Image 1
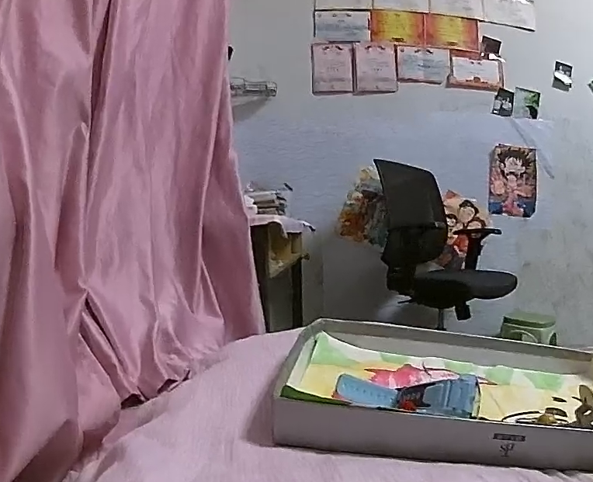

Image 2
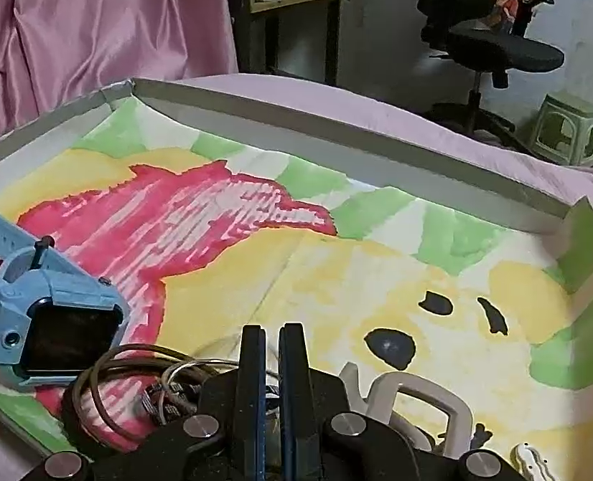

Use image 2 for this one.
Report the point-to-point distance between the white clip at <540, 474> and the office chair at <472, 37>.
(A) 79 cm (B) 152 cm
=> B
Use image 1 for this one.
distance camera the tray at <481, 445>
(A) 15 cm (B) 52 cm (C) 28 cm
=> C
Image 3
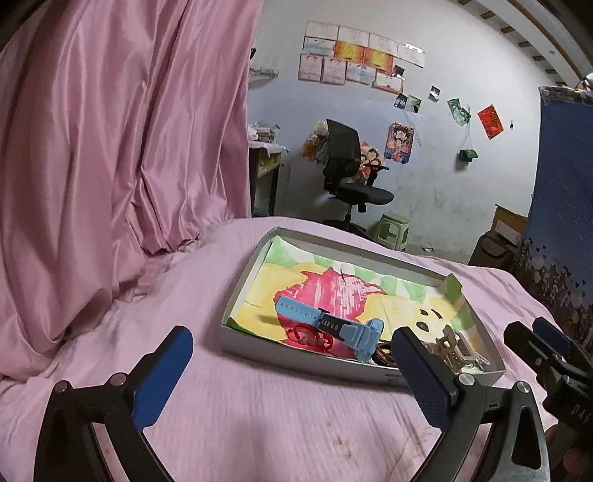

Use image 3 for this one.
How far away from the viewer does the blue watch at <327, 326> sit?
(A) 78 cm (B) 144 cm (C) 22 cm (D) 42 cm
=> C
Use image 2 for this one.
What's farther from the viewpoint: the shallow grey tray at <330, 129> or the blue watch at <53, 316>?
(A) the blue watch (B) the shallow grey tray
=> B
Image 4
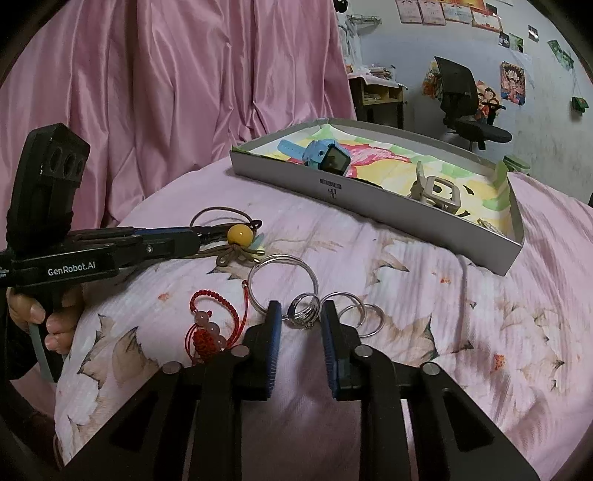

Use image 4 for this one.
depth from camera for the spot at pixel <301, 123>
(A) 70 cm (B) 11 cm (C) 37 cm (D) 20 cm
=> C
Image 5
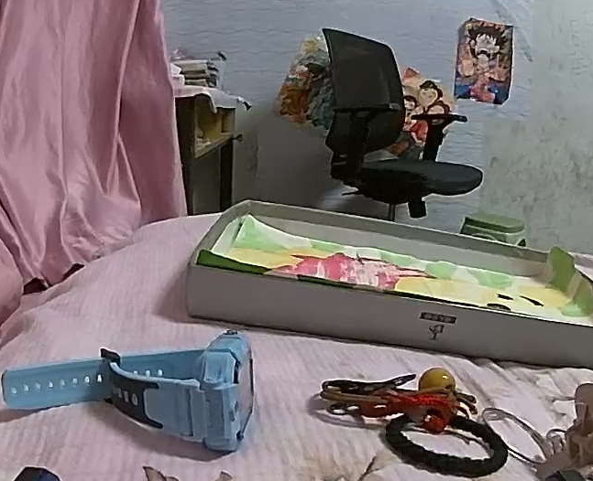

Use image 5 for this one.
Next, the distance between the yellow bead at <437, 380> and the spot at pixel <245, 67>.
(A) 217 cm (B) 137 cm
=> A
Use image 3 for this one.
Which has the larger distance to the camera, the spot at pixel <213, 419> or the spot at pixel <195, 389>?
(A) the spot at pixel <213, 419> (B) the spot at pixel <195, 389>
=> B
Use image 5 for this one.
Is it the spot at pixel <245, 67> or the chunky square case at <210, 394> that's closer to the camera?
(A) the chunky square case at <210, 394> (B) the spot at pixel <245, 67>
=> A
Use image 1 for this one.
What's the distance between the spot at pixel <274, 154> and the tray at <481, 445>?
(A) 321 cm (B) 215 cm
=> B
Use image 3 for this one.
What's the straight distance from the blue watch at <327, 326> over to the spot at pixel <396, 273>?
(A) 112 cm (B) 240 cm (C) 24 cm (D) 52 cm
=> C
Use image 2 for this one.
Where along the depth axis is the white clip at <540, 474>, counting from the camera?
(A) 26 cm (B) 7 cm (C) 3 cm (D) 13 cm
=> D
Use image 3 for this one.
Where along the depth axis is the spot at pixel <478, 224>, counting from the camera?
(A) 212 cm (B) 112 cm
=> A
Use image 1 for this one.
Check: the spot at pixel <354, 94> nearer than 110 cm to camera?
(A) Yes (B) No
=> B
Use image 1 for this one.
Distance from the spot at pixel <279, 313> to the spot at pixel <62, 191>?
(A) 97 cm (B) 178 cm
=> B
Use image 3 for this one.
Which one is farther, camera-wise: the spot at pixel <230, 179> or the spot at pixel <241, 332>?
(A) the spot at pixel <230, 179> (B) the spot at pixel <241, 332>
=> A
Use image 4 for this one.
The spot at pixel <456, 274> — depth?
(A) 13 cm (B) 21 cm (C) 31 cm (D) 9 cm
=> A
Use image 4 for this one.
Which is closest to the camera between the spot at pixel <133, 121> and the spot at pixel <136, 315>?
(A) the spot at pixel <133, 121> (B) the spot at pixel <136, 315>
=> B
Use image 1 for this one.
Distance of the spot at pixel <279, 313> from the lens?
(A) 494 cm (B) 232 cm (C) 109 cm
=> B
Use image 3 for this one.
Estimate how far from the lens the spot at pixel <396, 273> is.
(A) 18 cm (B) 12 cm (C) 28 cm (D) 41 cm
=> D
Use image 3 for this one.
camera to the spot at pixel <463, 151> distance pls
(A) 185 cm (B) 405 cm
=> A
